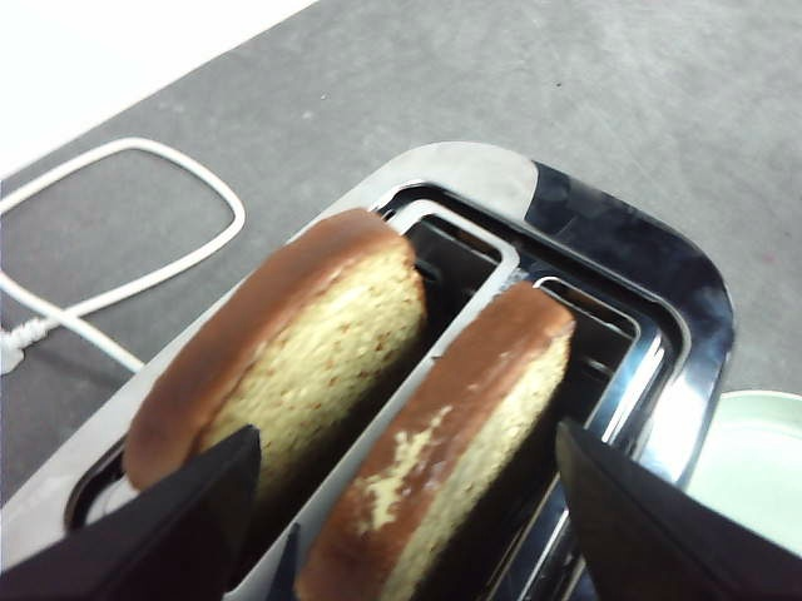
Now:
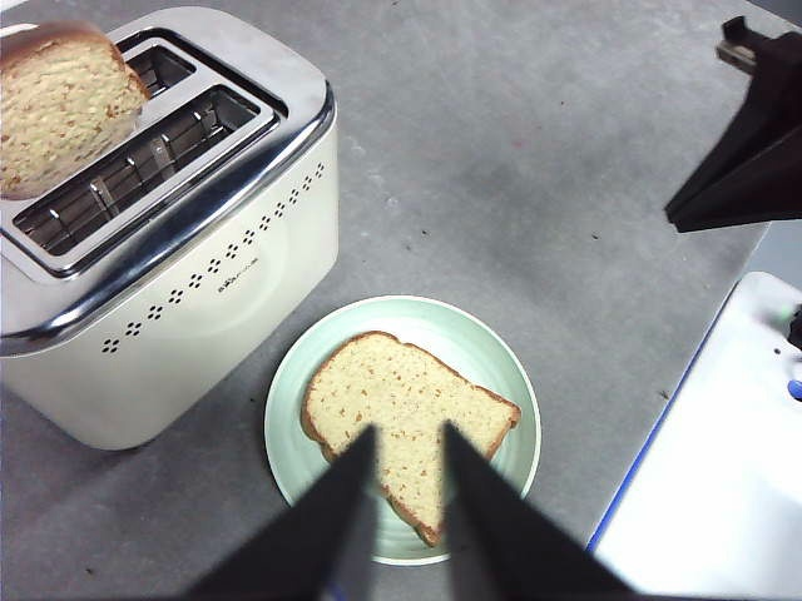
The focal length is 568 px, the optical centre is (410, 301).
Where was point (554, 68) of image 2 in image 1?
[775, 153]
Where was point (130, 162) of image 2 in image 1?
hidden
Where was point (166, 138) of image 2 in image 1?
hidden
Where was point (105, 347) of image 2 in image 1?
out of view
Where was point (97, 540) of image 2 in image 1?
out of view
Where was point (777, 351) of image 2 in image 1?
out of view
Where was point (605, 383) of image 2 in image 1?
out of view
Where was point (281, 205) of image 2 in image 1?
hidden
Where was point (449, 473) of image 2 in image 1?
on the gripper
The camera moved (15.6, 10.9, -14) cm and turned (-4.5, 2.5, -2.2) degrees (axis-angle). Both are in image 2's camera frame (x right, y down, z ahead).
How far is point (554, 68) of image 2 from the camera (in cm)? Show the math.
Same point in image 1: (775, 153)
Lens distortion: small
Without the rotation = (775, 153) rotated by (4.5, -2.5, 2.2) degrees = (755, 123)
Parallax in x = 755 - 554 = 201 px
Pixels from centre = 755 - 410 = 345 px
Depth = (focal length * move right - pixels from centre * move ahead) / parallax = (568 * 15.6 - 345 * (-14)) / 201 = (8860.8 - (-4830)) / 201 = 13690.8 / 201 = 68.1 cm
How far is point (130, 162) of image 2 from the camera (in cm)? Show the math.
Same point in image 1: hidden, so can't triangulate
Depth by eye ~ 32.8 cm
